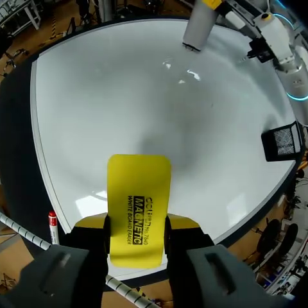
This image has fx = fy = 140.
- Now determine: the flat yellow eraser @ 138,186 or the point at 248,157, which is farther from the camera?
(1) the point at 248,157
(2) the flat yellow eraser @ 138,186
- (1) the point at 248,157
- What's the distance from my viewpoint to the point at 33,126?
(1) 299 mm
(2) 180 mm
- (2) 180 mm
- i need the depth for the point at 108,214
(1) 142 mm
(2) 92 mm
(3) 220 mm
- (2) 92 mm
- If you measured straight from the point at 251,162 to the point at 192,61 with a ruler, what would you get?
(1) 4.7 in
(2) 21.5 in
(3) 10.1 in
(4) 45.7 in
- (3) 10.1 in
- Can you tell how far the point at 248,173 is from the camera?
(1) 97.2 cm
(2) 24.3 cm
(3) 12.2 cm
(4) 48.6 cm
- (2) 24.3 cm
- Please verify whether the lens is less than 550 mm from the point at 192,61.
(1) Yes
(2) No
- (1) Yes
